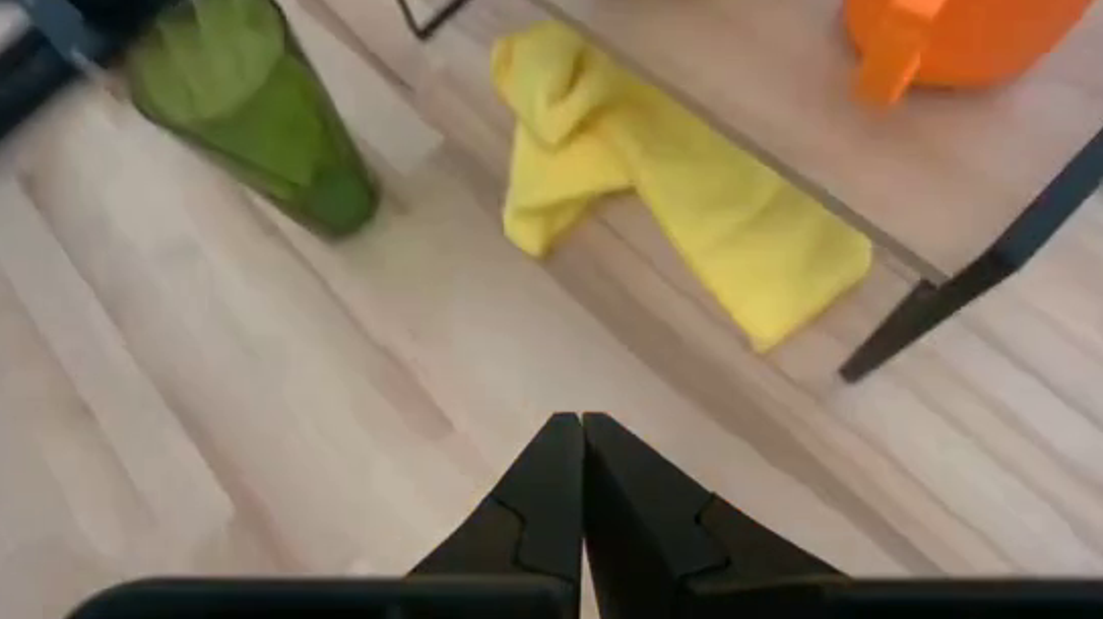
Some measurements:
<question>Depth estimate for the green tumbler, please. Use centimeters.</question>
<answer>Approximately 33.3 centimeters.</answer>
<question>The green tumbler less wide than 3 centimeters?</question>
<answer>No.</answer>
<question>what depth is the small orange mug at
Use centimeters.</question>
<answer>Approximately 21.9 centimeters.</answer>
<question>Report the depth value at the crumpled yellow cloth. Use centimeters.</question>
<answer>Approximately 43.2 centimeters.</answer>
